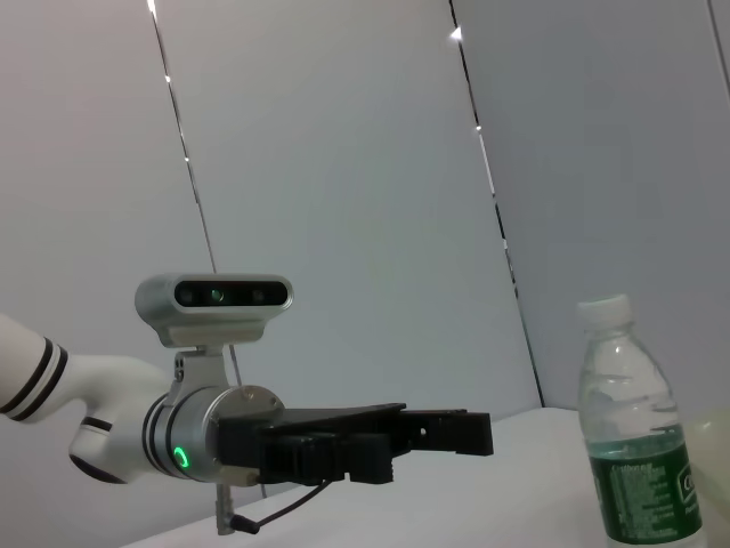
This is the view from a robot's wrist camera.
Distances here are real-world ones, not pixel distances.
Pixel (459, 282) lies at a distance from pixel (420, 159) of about 0.178 m.
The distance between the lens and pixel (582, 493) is 0.609 m.
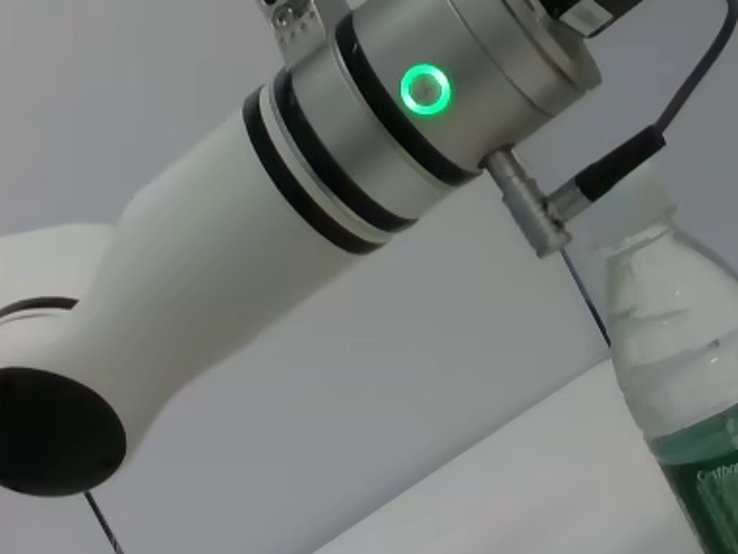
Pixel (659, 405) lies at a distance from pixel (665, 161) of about 0.410 m.
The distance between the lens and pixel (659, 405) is 0.396 m.
